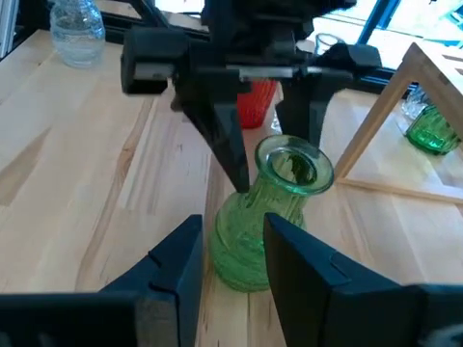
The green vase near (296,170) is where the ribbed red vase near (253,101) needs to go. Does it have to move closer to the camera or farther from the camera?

closer

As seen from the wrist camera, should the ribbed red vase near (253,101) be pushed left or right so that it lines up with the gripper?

left

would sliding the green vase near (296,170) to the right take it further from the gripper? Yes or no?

Yes.

